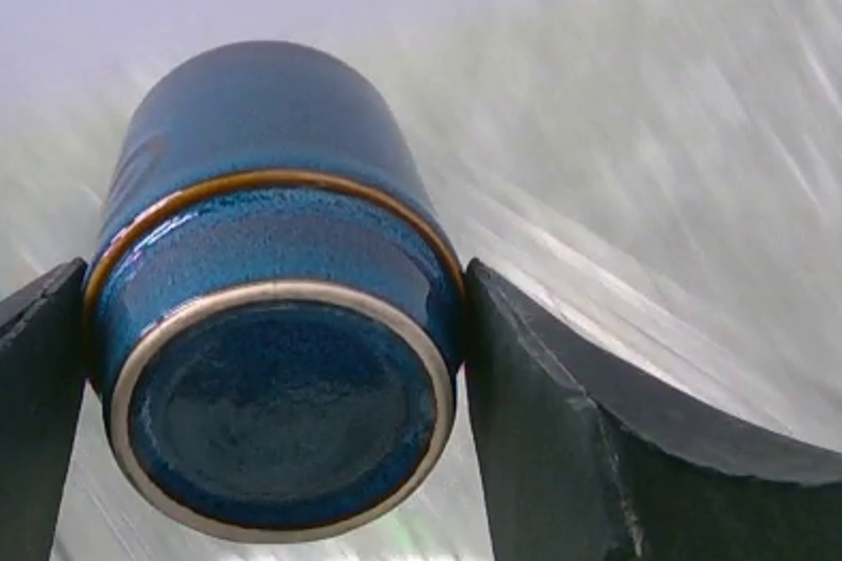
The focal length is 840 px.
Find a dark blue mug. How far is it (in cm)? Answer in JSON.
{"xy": [271, 284], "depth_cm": 11.4}
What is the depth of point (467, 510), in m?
0.498
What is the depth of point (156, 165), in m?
0.139
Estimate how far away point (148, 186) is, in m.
0.134
